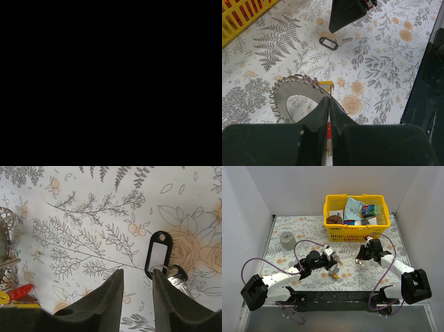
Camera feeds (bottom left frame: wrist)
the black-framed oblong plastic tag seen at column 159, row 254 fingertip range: 5.3 centimetres
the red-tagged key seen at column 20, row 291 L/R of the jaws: left
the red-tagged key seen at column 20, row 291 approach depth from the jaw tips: 4.8 centimetres
